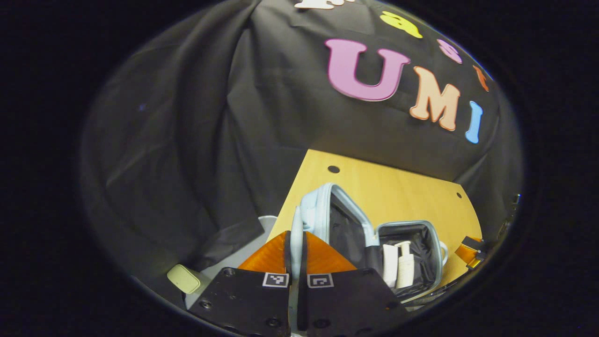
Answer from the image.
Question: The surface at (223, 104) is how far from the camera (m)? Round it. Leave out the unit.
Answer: 0.52

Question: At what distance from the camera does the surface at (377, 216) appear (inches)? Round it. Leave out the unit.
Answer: 17

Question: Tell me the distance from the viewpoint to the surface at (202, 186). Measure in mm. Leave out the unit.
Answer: 566

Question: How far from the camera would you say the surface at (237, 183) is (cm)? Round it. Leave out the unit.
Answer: 78

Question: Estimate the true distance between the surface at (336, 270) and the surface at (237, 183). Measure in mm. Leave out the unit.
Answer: 796

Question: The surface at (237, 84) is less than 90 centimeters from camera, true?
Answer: yes

